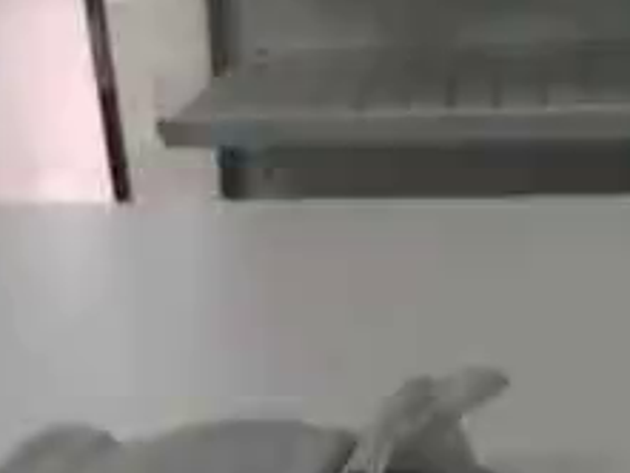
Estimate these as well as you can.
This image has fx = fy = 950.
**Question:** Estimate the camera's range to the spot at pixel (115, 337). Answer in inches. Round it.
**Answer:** Around 17in.

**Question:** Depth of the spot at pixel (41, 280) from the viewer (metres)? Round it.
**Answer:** Around 0.52m.

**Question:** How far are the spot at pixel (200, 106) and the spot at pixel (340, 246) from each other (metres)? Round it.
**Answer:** Around 0.75m.

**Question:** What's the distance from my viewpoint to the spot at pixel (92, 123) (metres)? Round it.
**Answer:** Around 1.86m.

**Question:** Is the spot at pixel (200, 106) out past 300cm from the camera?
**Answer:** Nope.

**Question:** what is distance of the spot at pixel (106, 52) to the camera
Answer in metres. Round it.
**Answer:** Around 1.07m.

